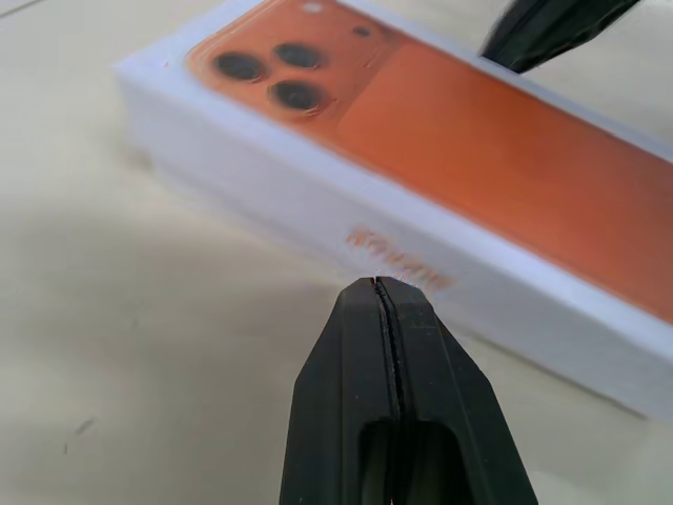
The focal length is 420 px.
Query: Please tell me the depth of the spot at pixel 570,254 as seen from the camera. Report lengths in inches. No need to be exact.
Result: 4
Query: Can you tell if the spot at pixel 298,239 is closer to the camera than the spot at pixel 654,336? (yes/no)
Result: No
Query: The spot at pixel 322,77 vs the spot at pixel 582,34: is the first one nearer the camera? (yes/no)
Result: Yes
Query: From the spot at pixel 582,34, how far is the spot at pixel 654,336, in inches? No need to be exact.
Result: 4
Query: Find out if the spot at pixel 175,105 is farther than 2 inches from the camera
(yes/no)
Result: Yes
